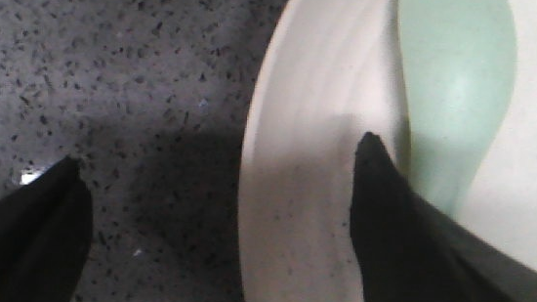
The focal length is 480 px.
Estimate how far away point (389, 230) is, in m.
0.10
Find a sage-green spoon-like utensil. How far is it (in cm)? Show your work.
Pixel: (456, 19)
Endpoints: (406, 83), (515, 75)
Size in pixels = √((515 − 406)² + (83 − 75)²) = 109 px
Actual size ≈ 3.1 cm
Distance from the camera = focal length × actual size / size in pixels = 480 × 3.1 / 109 = 13.7 cm
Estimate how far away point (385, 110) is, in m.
0.15
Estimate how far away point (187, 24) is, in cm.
14.5
